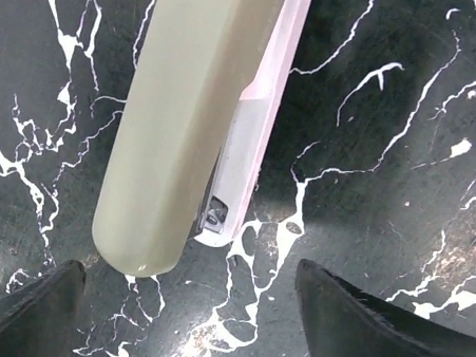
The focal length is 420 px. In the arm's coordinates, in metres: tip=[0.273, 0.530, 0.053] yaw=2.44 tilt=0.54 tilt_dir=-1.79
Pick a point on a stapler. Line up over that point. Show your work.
Stapler: at (228, 18)
Going straight down, the gripper lands at: (215, 230)
Offset right in the image ≈ 0.017 m
Offset up in the image ≈ 0.081 m
Image right, in the arm's axes = (cos(yaw), sin(yaw)) = (cos(2.44), sin(2.44)) = (-0.764, 0.645)
Image up, in the arm's axes = (-sin(yaw), cos(yaw)) = (-0.645, -0.764)
Move = offset right × image right + offset up × image up = 0.017 × (-0.764, 0.645) + 0.081 × (-0.645, -0.764) = (-0.065, -0.051) m
New position = tip + move = (0.273, 0.530) + (-0.065, -0.051) = (0.208, 0.479) m
Distance to move = √((-0.065)² + (-0.051)²) = 0.083 m
Already lined up (within 0.02 m)? 0.083 ≥ 0.02, so no
